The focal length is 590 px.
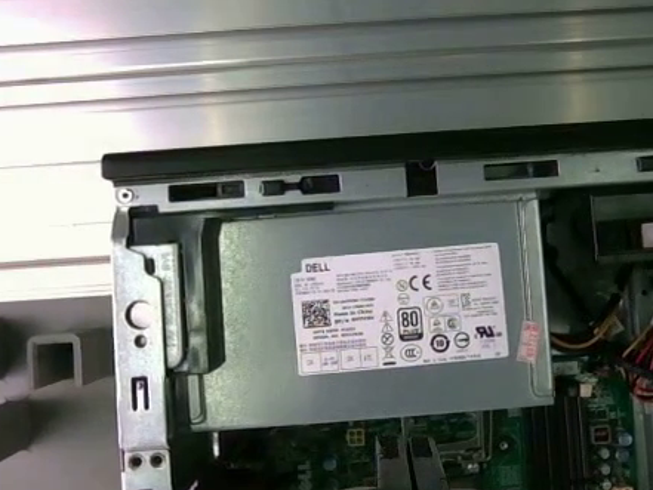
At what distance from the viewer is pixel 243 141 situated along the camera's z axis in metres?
0.383

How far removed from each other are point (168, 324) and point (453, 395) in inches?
4.13

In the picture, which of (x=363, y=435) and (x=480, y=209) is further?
(x=363, y=435)

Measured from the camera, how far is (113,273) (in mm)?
206

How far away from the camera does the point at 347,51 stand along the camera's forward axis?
0.381 m

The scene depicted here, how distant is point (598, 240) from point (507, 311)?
1.75 inches

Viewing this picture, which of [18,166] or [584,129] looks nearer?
[584,129]

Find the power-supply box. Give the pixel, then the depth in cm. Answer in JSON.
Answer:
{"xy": [250, 364], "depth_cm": 21.6}

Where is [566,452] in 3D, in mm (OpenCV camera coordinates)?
(143, 124, 340)

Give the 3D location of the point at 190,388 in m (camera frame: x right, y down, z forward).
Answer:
(-0.049, 0.052, 0.217)

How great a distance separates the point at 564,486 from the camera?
1.115 feet

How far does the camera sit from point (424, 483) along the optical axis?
0.407ft

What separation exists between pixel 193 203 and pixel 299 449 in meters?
0.200

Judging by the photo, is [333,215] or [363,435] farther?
[363,435]

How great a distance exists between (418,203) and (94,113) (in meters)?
0.264

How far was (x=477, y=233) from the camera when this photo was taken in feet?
0.700

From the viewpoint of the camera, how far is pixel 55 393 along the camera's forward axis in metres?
0.378

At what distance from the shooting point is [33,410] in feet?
1.239
